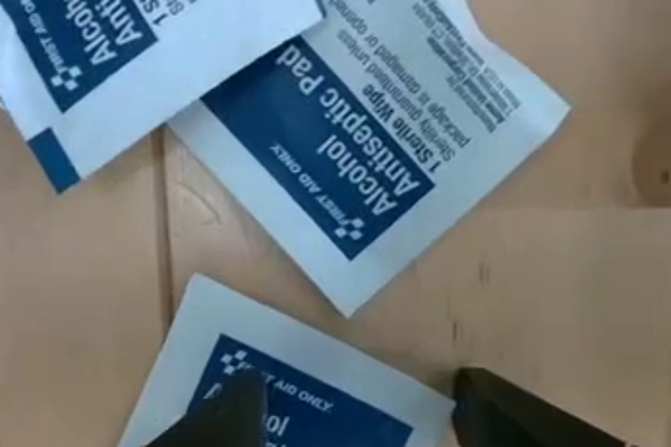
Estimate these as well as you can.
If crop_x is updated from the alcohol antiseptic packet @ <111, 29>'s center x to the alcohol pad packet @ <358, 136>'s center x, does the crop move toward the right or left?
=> right
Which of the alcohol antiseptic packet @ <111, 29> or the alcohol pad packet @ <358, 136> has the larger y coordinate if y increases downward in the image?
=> the alcohol pad packet
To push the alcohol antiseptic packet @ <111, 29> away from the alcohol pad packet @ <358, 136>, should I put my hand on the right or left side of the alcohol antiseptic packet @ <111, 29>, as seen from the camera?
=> right
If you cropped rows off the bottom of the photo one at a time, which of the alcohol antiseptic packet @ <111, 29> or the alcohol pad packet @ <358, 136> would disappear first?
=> the alcohol pad packet
